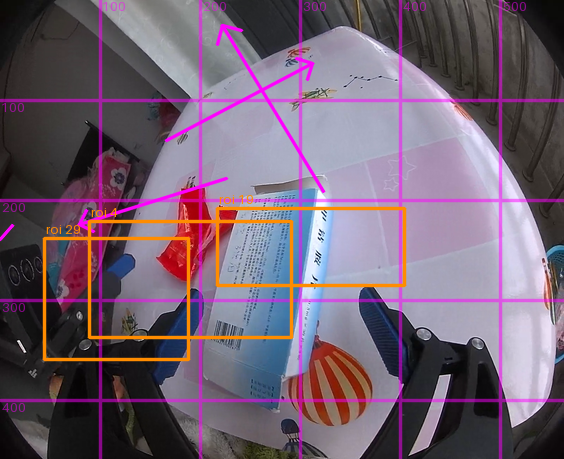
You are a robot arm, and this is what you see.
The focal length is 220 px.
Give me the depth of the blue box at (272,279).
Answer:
13.5 centimetres
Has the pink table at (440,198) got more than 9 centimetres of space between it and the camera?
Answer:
Yes
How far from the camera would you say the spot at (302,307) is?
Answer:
12.1 centimetres
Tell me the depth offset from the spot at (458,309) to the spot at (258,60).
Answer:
62.4 centimetres
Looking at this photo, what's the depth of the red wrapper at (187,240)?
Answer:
22.2 centimetres
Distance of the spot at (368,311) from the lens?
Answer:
9.2 centimetres
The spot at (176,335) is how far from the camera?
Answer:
7.6 centimetres
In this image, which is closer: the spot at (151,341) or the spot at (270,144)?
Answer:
The spot at (151,341)
